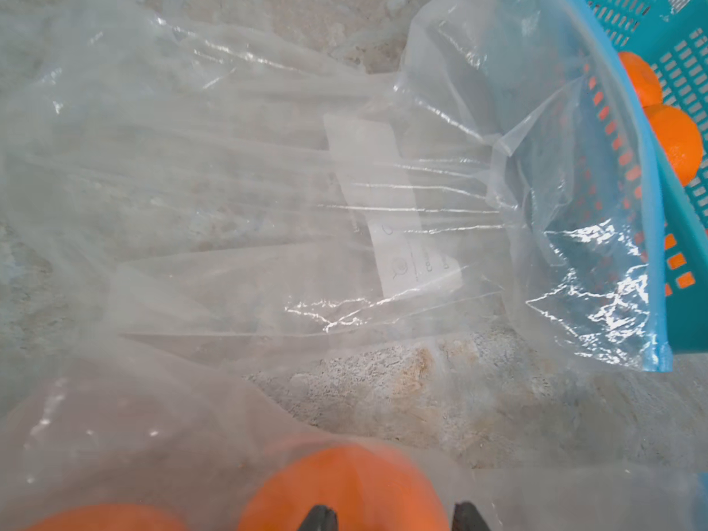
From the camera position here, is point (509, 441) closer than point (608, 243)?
No

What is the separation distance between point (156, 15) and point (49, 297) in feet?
0.557

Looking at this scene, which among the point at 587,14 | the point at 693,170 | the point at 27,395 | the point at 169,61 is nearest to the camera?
the point at 27,395

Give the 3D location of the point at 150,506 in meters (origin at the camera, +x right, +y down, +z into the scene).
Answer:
(-0.075, 0.085, 0.149)

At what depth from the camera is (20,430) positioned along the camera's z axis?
5.94 inches

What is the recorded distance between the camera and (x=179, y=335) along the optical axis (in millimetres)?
178

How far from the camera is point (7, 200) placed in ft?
0.604

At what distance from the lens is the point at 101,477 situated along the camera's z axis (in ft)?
0.494

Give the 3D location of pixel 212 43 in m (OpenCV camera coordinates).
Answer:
(-0.084, -0.126, 0.256)

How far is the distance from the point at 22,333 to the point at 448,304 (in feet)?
0.640

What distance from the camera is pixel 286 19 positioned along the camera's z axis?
289 mm

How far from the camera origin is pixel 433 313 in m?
0.222

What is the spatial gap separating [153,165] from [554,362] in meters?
0.256

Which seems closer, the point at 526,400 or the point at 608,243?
the point at 608,243

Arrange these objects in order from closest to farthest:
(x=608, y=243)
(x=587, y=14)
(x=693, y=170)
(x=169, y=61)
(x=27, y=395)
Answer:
(x=27, y=395)
(x=608, y=243)
(x=587, y=14)
(x=169, y=61)
(x=693, y=170)

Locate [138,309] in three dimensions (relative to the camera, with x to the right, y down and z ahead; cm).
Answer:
(-9.2, 1.9, 17.9)

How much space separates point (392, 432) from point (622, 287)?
133mm

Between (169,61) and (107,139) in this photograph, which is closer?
(107,139)

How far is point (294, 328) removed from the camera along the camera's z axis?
0.194 m

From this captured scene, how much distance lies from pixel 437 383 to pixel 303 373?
0.240 feet

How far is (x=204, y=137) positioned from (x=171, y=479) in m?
0.159

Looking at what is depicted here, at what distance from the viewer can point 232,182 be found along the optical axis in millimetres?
219

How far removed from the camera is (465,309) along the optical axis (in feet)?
0.757
